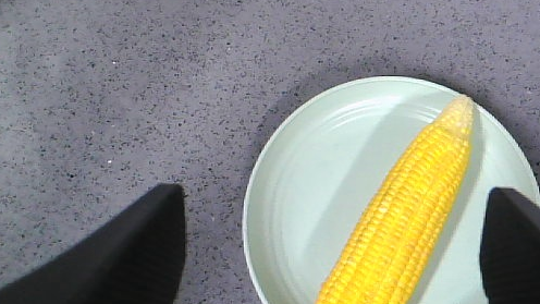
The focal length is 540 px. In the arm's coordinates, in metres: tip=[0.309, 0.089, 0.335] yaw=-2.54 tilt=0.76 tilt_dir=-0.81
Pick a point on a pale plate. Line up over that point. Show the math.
Pale plate: at (322, 165)
Where the gripper would land: (389, 278)
Gap right in the picture ≈ -0.048 m
Gap up in the picture ≈ 0.080 m
Picture right, in the arm's axes = (cos(yaw), sin(yaw)) = (cos(-2.54), sin(-2.54)) = (-0.824, -0.566)
Picture up, in the arm's axes = (-sin(yaw), cos(yaw)) = (0.566, -0.824)
Move = gap right × picture right + gap up × picture up = -0.048 × (-0.824, -0.566) + 0.080 × (0.566, -0.824) = (0.085, -0.039) m
Goal = tip + move = (0.309, 0.089) + (0.085, -0.039) = (0.394, 0.050) m
Distance to move = √(0.085² + (-0.039)²) = 0.094 m
Lined up already (within 0.02 m)? 0.094 ≥ 0.02, so no
